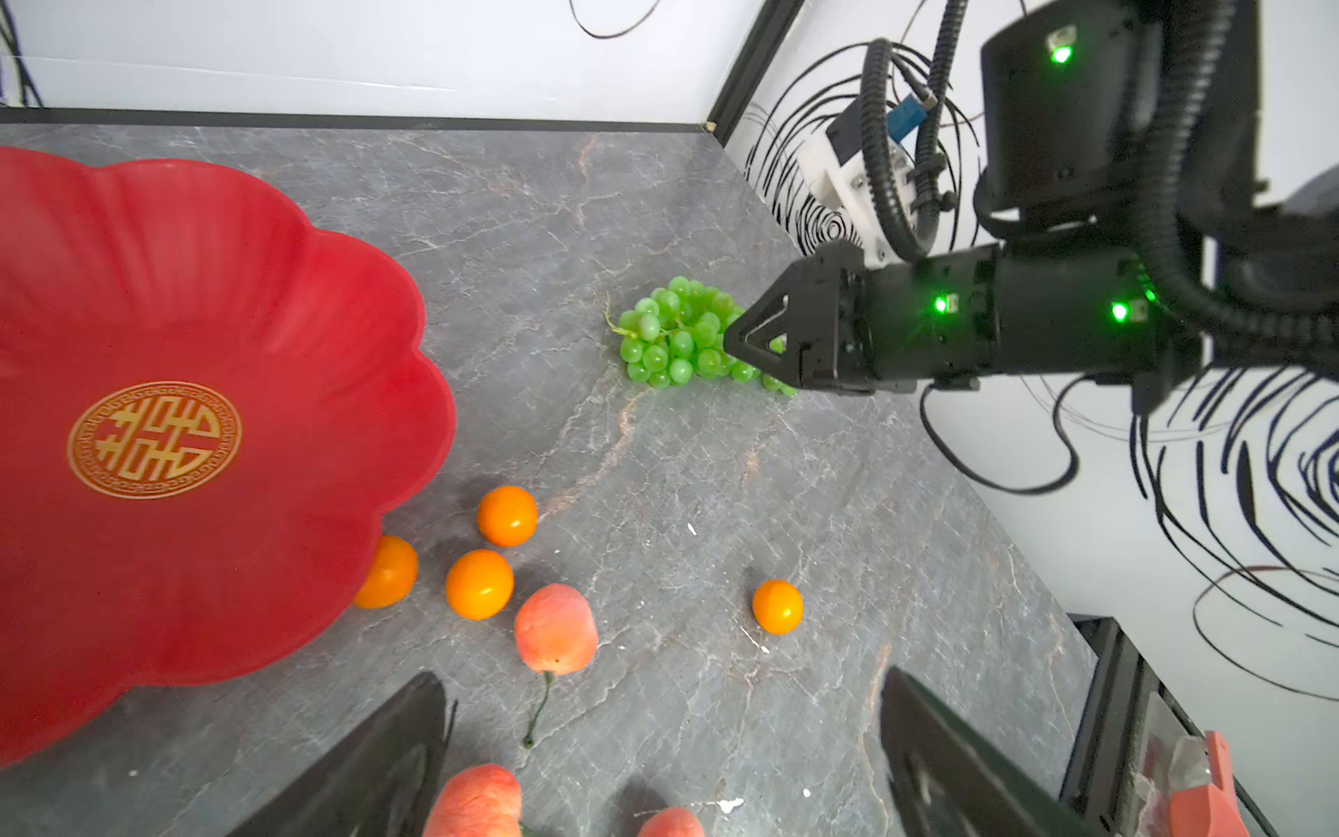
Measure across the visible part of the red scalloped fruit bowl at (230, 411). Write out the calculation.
Physical size ≈ 23.8 cm
Edges: (227, 169), (227, 678)
Apparent size = 678 - 169 = 509 px
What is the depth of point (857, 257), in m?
0.23
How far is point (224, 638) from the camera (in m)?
0.19
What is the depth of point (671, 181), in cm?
52.3
